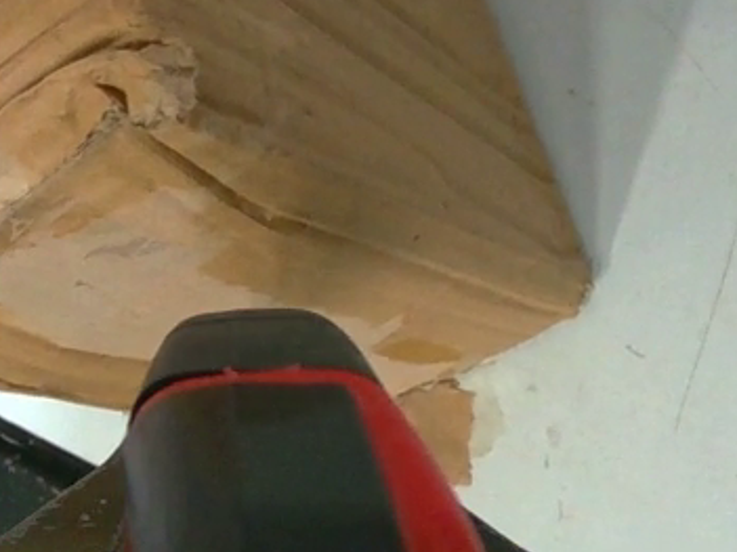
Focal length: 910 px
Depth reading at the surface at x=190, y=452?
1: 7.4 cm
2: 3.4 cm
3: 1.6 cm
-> 1: 7.4 cm
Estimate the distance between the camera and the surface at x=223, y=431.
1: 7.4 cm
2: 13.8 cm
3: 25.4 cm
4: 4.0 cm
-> 1: 7.4 cm
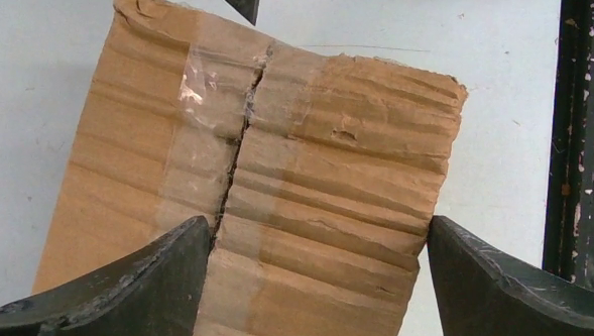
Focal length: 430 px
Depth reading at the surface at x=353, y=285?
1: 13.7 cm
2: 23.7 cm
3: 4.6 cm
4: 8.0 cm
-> 1: 13.7 cm
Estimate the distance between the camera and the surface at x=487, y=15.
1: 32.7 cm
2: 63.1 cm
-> 1: 32.7 cm
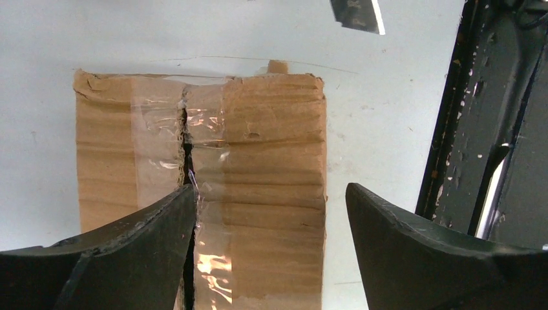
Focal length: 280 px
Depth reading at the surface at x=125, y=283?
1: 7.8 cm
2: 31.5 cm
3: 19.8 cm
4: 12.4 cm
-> 1: 7.8 cm
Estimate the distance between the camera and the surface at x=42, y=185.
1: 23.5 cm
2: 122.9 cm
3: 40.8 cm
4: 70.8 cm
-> 3: 40.8 cm
